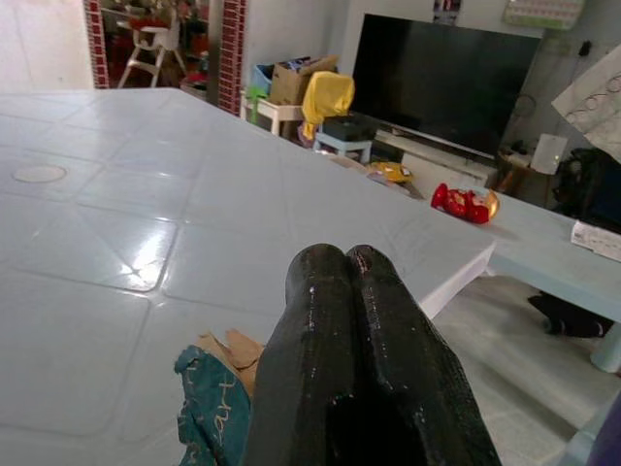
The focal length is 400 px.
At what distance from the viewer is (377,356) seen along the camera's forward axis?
6.1 centimetres

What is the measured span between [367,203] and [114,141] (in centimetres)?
40.3

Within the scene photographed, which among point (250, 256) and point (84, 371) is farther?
point (250, 256)

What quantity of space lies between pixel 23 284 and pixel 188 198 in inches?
7.98

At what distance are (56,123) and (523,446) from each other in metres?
1.275

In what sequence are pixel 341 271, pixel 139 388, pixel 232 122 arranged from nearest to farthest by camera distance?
1. pixel 341 271
2. pixel 139 388
3. pixel 232 122

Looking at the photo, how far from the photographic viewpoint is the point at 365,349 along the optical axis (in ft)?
0.209

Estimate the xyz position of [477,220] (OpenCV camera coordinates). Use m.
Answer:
(0.461, -0.037, 1.110)

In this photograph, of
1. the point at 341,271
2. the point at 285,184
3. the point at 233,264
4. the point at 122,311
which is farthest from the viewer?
the point at 285,184

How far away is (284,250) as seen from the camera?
40.4 cm

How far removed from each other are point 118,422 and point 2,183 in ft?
1.182

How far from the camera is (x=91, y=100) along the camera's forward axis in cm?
81.7

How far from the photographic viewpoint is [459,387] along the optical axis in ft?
0.200

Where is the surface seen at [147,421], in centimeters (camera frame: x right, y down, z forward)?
(-9.5, 10.6, 22.3)

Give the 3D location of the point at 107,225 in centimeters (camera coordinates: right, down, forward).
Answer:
(-20.9, -0.8, 39.6)

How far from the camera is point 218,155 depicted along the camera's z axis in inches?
24.45

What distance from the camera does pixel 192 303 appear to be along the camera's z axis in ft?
1.038

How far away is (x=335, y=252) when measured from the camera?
94 mm

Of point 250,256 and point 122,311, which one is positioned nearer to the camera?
point 122,311

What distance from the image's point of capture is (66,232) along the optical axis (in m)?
0.376

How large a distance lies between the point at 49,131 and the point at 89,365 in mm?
499

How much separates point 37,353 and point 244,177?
13.89 inches

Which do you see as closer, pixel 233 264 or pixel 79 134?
pixel 233 264
